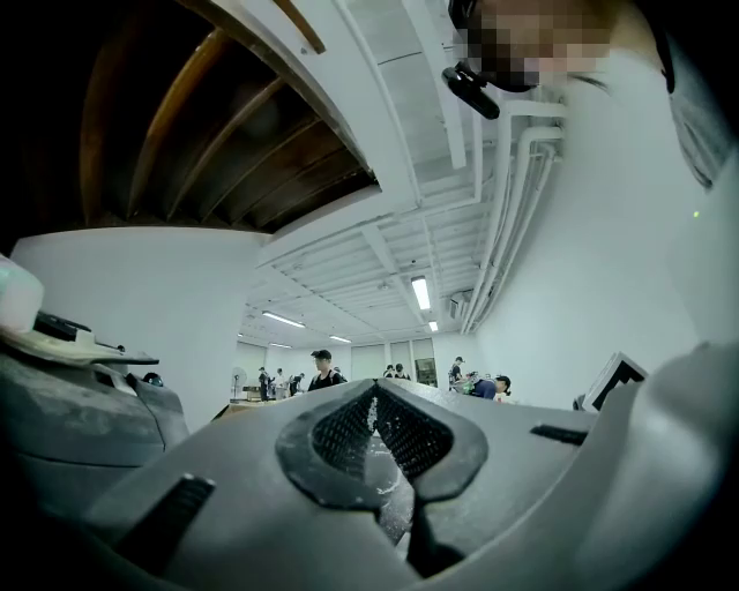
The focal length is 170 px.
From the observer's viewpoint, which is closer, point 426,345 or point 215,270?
point 215,270

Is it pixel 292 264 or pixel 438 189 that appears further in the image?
pixel 292 264

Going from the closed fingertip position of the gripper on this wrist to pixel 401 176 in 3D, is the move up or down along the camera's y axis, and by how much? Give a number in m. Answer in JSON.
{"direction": "up", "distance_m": 0.905}

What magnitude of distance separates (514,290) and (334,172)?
8.961ft

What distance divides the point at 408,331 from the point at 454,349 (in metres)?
1.378

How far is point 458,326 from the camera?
4572 millimetres

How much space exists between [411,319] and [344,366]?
247.1 centimetres

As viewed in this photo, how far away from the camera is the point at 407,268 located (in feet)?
8.594

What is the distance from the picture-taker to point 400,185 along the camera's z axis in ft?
3.839

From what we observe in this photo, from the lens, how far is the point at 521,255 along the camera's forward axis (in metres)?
1.791

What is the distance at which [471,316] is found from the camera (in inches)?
150.00

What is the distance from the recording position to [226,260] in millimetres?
1256

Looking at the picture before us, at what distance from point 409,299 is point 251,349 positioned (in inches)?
212.54

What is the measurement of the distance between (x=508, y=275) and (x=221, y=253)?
11.729 ft

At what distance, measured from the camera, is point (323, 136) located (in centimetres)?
73.7

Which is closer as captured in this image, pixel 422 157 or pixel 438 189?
pixel 422 157

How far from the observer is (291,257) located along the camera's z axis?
2.295 metres

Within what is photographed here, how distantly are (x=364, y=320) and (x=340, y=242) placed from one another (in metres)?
3.046

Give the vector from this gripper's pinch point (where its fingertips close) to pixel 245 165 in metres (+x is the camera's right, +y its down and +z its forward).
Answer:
(-0.689, -0.758, 0.586)

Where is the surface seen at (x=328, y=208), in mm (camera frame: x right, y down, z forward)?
(-375, -773, 1440)

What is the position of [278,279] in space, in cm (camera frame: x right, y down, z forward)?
(-145.1, -23.5, 256.6)

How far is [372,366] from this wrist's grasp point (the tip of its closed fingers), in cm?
527.8

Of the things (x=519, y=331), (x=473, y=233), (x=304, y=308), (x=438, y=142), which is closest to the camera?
(x=438, y=142)

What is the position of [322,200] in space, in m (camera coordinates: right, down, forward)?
(-0.435, -0.862, 1.443)

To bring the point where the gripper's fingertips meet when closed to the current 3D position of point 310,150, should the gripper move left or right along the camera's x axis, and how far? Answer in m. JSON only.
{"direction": "left", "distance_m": 0.356}

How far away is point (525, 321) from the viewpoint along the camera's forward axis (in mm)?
1893

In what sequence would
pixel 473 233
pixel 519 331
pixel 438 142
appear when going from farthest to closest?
pixel 519 331 > pixel 473 233 > pixel 438 142
